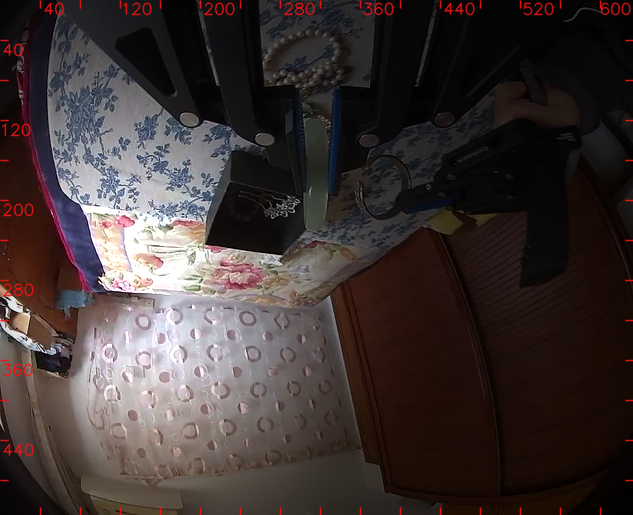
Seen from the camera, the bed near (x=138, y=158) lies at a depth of 22.5 cm.
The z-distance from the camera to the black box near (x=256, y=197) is 32.8 cm.
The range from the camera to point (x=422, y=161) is 33.9 cm.
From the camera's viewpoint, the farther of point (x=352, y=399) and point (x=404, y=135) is point (x=352, y=399).
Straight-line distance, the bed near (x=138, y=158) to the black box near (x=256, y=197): 17.6 cm.
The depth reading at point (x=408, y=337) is 105.9 cm.
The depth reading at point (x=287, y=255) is 103.0 cm.
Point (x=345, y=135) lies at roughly 7.8 cm from the camera.
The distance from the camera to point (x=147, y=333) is 152.5 cm.
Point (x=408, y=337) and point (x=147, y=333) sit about 188.4 cm from each other.
